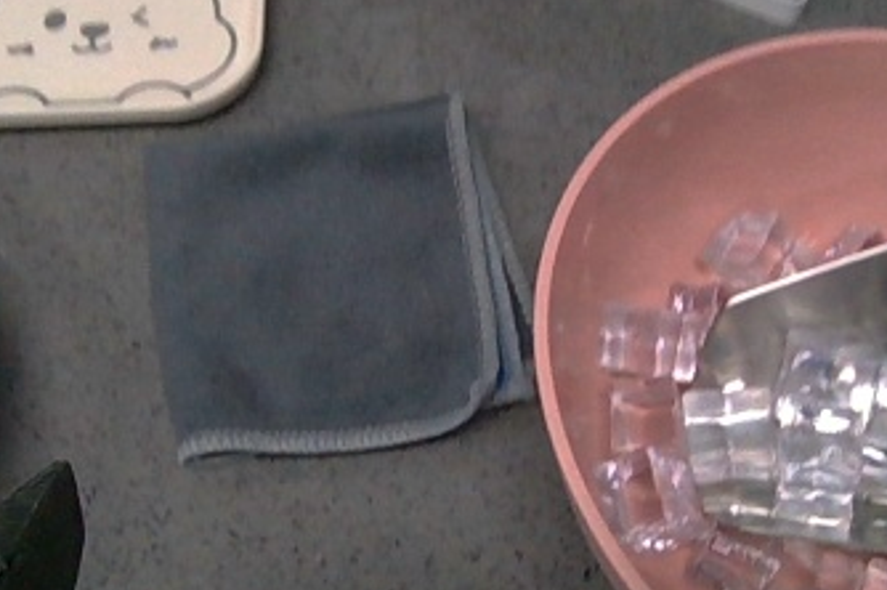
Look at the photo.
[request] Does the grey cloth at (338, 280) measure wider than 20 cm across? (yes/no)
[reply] No
